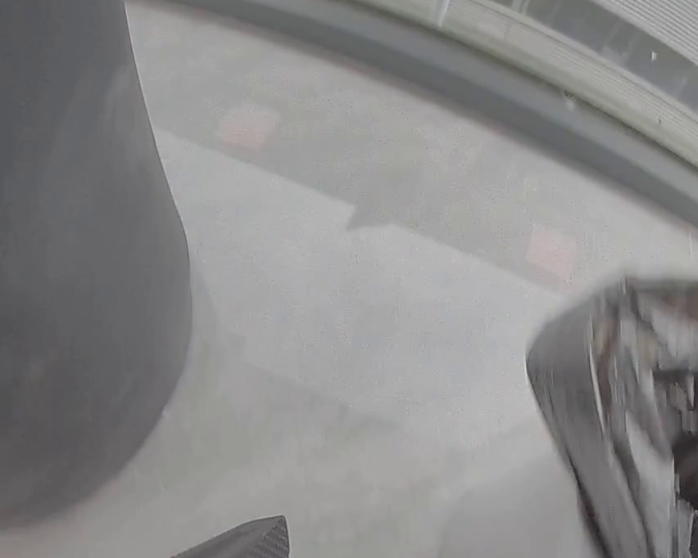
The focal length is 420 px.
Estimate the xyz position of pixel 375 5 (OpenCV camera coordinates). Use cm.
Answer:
(1.7, -39.8, 57.2)

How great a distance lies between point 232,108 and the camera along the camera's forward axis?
0.503 metres

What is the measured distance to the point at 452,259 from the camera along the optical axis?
419 millimetres

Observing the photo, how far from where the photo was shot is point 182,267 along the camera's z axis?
32.4 centimetres

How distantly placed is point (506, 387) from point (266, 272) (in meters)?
0.240

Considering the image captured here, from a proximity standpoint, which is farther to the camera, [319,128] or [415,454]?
[319,128]

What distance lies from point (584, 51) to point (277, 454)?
601mm

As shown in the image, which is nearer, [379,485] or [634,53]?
[379,485]

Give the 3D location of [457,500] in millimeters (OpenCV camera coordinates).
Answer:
(78, 174, 300)

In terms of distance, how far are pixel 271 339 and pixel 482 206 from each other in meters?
0.269

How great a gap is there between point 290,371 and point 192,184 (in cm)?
22.2

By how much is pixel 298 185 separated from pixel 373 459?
280 millimetres

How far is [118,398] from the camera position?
0.778ft

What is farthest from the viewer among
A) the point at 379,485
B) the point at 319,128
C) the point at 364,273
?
the point at 319,128

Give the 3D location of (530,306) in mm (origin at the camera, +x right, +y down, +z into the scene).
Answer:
(180, 27, 398)

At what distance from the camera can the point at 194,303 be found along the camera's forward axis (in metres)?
0.374

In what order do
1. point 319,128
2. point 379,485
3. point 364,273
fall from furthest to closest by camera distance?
point 319,128, point 364,273, point 379,485

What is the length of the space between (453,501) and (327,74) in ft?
1.718

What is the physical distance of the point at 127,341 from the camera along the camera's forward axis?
233mm

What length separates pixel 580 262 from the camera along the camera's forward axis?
43.5cm

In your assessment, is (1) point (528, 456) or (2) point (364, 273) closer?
(1) point (528, 456)

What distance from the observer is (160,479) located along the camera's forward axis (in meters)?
0.299

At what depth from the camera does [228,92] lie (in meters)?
0.519
